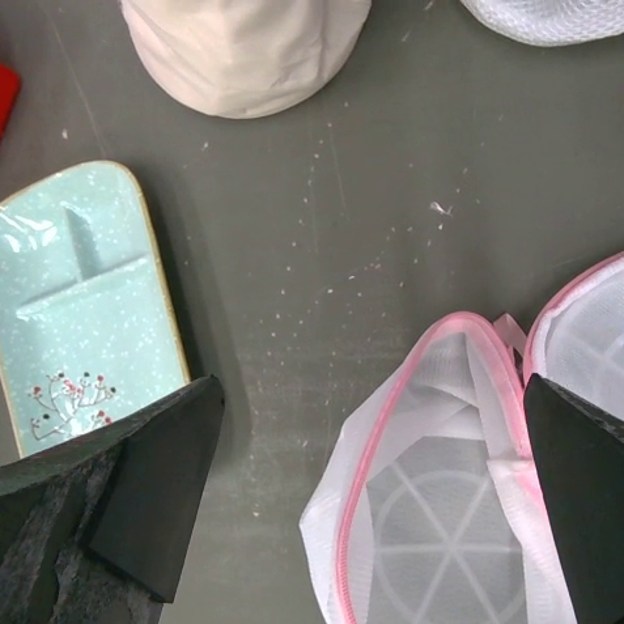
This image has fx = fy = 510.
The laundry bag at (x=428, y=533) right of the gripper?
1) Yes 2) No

1) Yes

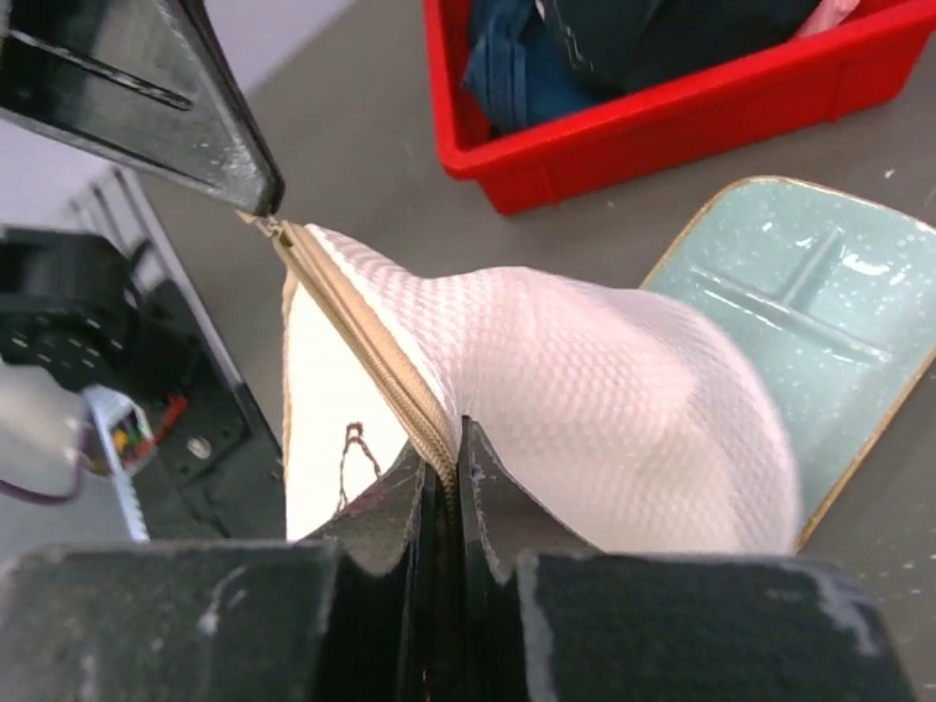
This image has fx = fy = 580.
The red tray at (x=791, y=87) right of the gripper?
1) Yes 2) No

1) Yes

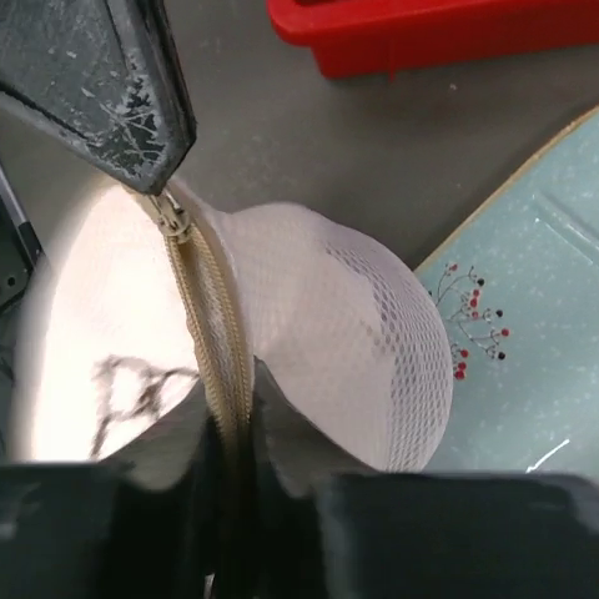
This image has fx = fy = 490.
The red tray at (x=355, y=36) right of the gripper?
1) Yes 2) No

1) Yes

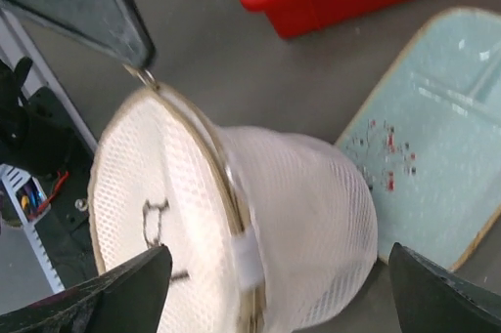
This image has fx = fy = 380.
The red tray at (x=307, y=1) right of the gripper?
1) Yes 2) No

1) Yes

